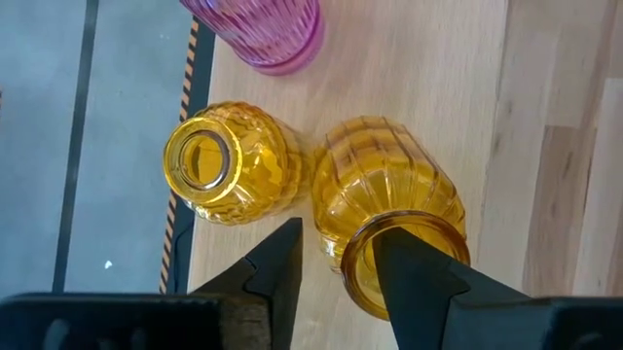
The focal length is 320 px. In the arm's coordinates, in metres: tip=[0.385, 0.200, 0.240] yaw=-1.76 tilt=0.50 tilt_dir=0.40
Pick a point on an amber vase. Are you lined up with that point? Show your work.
Amber vase: pixel (387, 223)
Going straight down, the gripper lands at: (342, 232)
Gap right in the picture ~ 0.017 m
Gap up in the picture ~ 0.004 m
Picture right, in the arm's axes = (cos(yaw), sin(yaw)) = (cos(-1.76), sin(-1.76)) = (-0.188, -0.982)
Picture up, in the arm's axes = (-sin(yaw), cos(yaw)) = (0.982, -0.188)
Move = gap right * picture right + gap up * picture up = 0.017 * (-0.188, -0.982) + 0.004 * (0.982, -0.188) = (0.001, -0.017) m
Goal = tip + move = (0.385, 0.200) + (0.001, -0.017) = (0.386, 0.183) m
Length of the move = sqrt(0.001**2 + (-0.017)**2) = 0.017 m
Lined up (within 0.02 m)? 0.017 < 0.02, so yes
